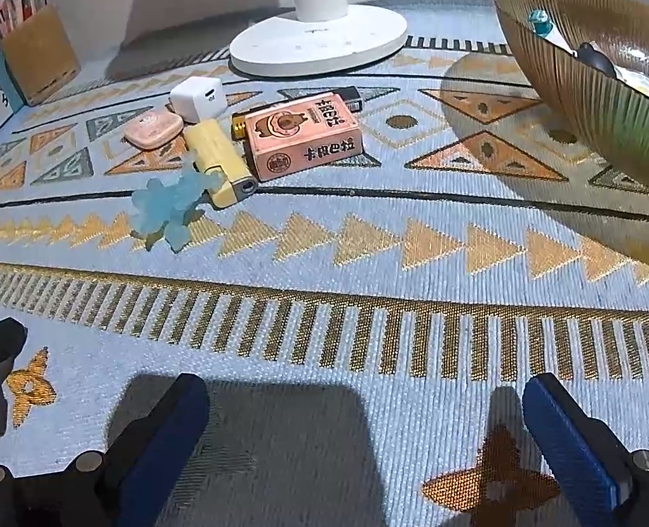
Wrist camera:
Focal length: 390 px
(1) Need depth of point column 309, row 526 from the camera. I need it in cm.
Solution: Roughly 10.0 cm from the viewpoint.
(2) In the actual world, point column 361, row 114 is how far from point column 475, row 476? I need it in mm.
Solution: Just about 205 mm.
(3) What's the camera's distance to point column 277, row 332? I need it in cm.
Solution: The depth is 14.4 cm.
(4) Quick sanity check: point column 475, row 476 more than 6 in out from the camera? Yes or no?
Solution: no
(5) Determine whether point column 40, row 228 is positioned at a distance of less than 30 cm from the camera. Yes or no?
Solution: yes
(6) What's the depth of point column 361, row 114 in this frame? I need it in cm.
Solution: About 22.9 cm.
